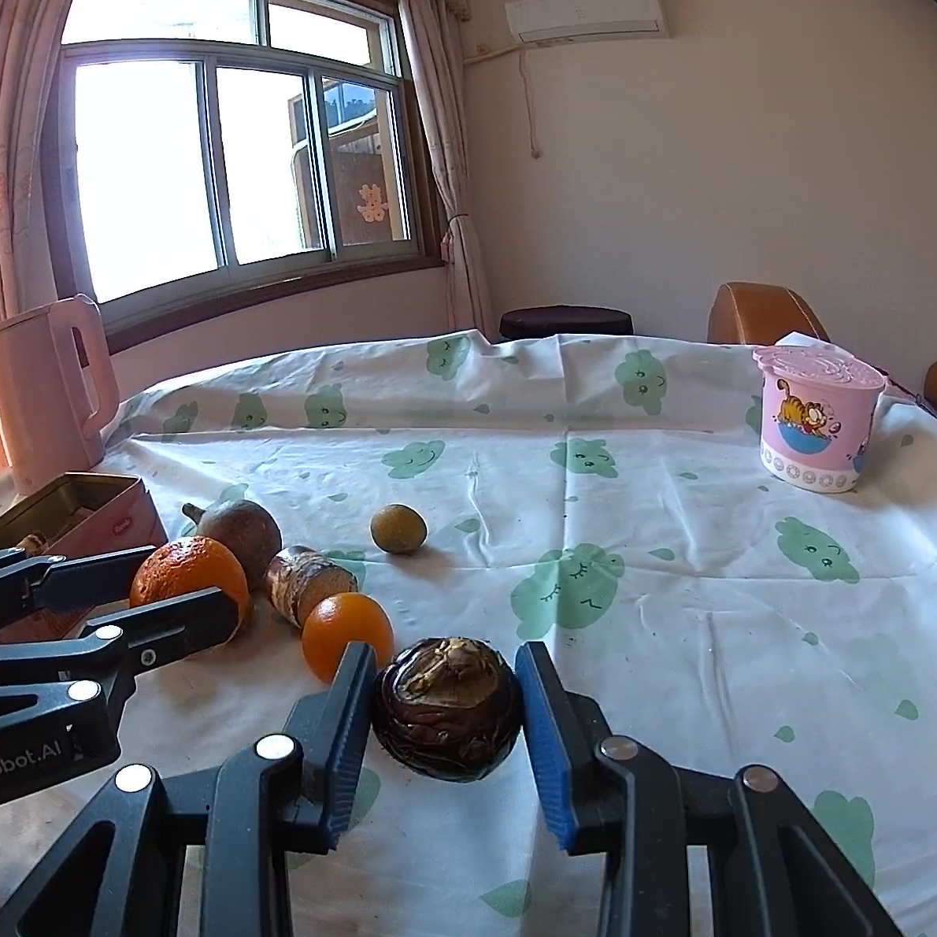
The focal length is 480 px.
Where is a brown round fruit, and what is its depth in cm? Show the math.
Location: (398, 529)
Endpoints: (370, 529), (427, 529)
Size in the image = 427 - 370 = 57 px
Real size ~ 3.0 cm
Distance = focal length * real size / size in the image = 480 * 3.0 / 57 = 25.3 cm
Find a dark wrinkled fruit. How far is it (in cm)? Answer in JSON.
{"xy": [446, 707], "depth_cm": 10.1}
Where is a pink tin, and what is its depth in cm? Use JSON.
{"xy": [823, 394], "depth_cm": 22.4}
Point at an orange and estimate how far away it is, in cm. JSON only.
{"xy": [346, 618], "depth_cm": 17.0}
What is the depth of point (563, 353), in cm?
39.5
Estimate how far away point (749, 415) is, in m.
0.34
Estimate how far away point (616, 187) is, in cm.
178.4
